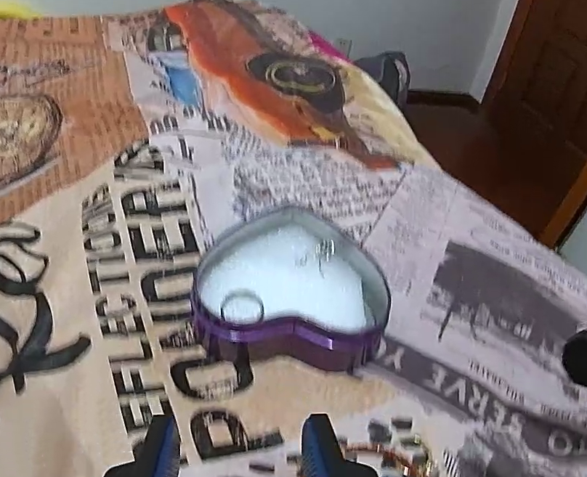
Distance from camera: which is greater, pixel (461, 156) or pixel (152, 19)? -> pixel (461, 156)
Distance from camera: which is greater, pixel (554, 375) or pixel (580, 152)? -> pixel (580, 152)
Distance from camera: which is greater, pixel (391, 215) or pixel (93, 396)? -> pixel (391, 215)
